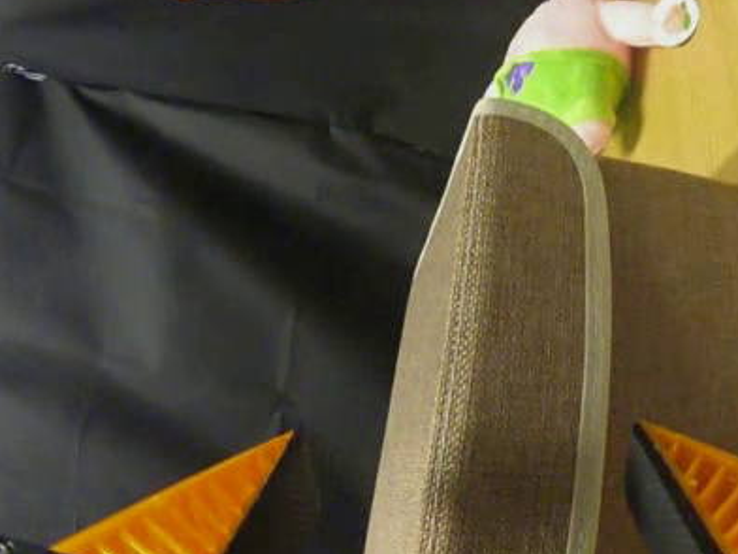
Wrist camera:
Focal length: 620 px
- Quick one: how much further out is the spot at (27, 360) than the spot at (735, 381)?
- Around 86.0 cm
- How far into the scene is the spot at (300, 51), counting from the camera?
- Around 105.5 cm
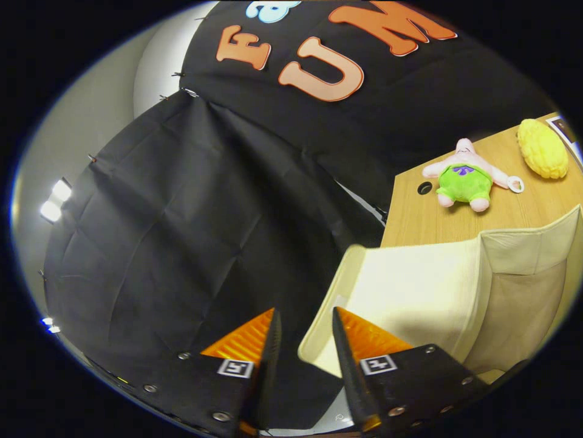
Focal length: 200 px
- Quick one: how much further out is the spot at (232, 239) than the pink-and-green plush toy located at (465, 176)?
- Around 44.6 cm
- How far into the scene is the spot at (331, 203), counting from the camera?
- Around 95.6 cm
